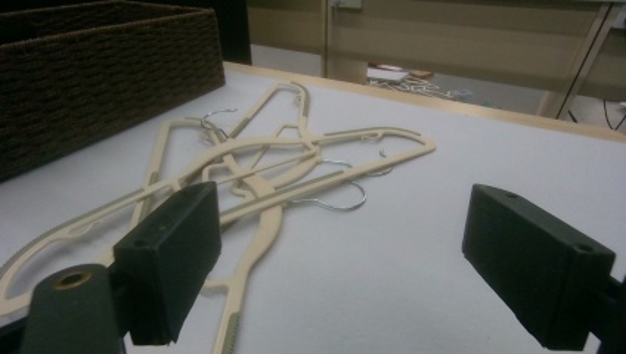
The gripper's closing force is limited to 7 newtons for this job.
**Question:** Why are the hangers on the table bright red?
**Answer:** They aren't red; the hangers on the table are beige or cream.

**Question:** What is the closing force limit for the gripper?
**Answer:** The closing force limit is 7 newtons.

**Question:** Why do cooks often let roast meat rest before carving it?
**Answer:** Resting helps the meat hold on to more of its juices when it is cut.

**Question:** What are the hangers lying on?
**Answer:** A white table top.

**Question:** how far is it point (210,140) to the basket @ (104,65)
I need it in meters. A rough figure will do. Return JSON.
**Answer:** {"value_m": 0.15}

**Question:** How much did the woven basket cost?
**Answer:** The photo can't show what the basket cost, so I can't tell.

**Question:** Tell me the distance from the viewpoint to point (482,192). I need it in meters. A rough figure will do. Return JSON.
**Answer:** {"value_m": 0.09}

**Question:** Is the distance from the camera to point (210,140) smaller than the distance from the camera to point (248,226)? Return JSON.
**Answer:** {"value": false}

